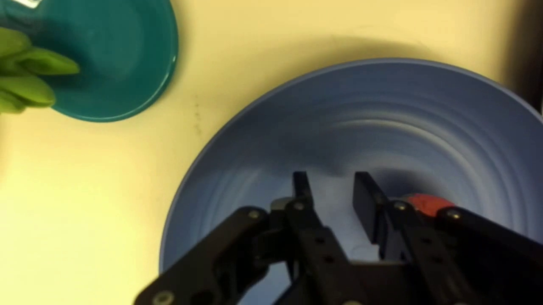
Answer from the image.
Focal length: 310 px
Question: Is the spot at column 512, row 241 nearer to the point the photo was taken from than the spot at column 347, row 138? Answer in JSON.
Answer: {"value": true}

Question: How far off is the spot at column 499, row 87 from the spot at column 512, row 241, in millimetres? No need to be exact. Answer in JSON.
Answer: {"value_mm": 93}

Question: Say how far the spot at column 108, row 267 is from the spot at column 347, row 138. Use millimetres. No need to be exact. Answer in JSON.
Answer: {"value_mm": 184}

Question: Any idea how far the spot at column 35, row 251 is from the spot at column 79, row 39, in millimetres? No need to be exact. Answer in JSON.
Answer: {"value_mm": 145}

